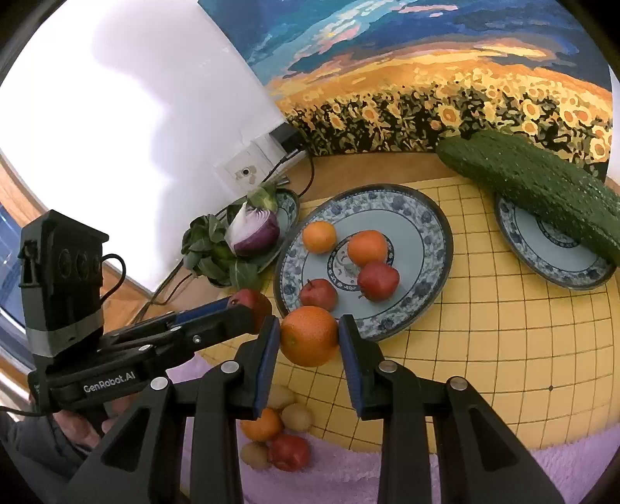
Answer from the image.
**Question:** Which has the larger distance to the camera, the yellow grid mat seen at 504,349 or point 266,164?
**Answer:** point 266,164

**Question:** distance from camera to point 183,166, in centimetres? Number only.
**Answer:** 37.0

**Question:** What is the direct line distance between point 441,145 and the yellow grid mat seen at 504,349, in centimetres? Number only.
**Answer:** 18.9

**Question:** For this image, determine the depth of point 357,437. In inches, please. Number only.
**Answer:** 5.3

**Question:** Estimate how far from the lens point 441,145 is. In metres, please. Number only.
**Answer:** 0.189

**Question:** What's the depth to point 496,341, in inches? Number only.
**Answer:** 4.8

